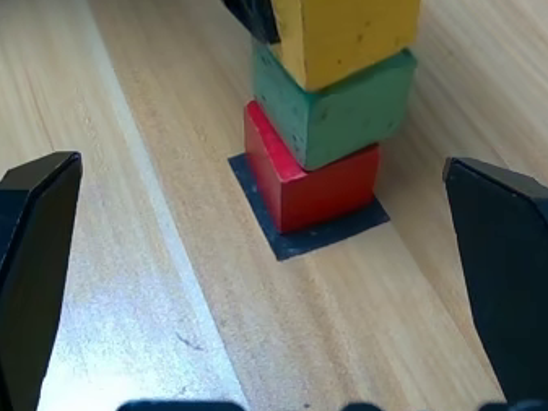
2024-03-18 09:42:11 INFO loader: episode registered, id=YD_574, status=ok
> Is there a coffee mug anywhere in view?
No, there's no mug in view.
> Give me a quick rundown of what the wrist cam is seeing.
Three painted blocks are stacked on a light wood-grain surface, red at the bottom, then green, then yellow. The stack sits on a dark square patch, and something black shows at the top edge next to the yellow block. Dark gripper fingers are visible at the left and right sides.
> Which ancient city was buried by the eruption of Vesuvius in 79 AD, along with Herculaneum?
Pompeii
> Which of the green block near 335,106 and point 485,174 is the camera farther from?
The green block near 335,106.
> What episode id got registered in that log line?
YD_574
